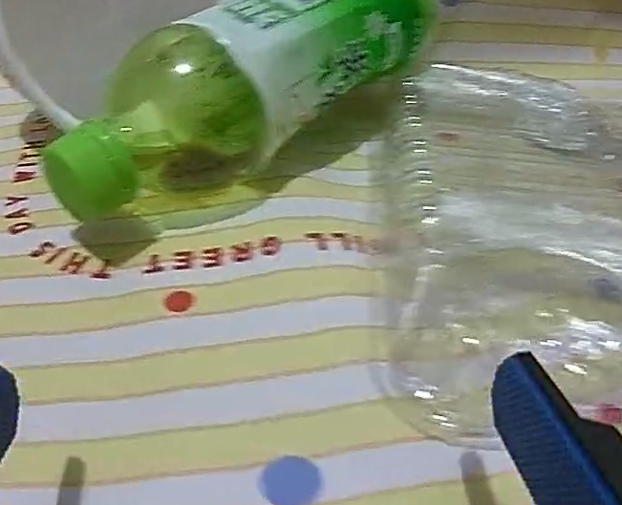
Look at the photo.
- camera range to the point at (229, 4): 0.213m
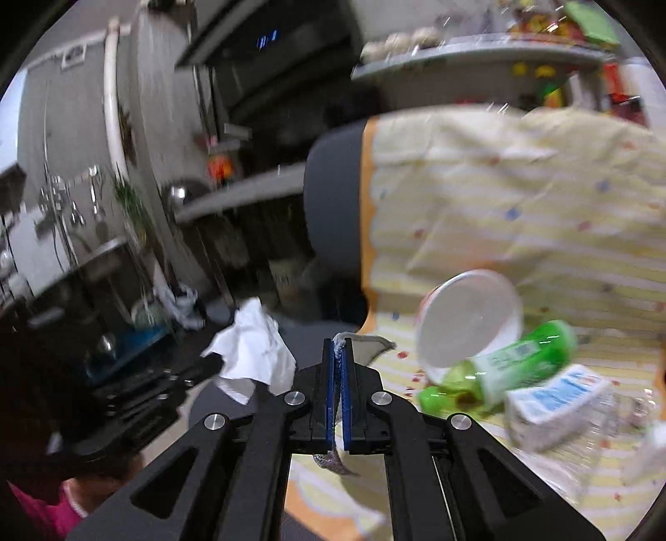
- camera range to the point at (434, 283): 0.362m
